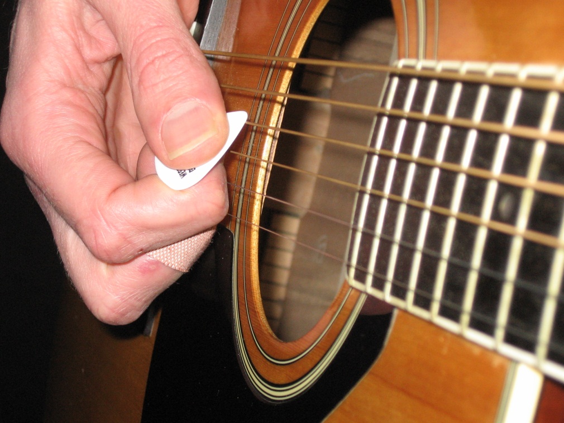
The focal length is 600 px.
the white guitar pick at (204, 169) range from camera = 163 mm
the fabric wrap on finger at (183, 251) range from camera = 191 mm
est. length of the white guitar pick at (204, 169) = 29 mm
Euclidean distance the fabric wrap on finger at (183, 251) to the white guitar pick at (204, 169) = 38 mm
